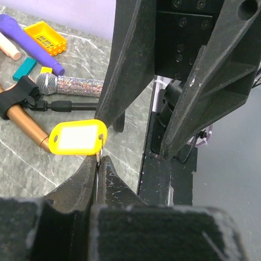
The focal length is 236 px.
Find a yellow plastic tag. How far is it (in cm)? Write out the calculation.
Location: (77, 137)
Opposite edges: (78, 121), (78, 155)
Apparent span = 155 - 121 = 34 px
Actual span ≈ 2.1 cm
Distance = focal length · actual span / apparent span = 236 · 2.1 / 34 = 14.6 cm
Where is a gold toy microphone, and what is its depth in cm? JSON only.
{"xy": [11, 111], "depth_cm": 47.3}
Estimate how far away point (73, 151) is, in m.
0.144
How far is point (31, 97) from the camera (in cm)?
47.4
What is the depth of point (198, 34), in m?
0.156
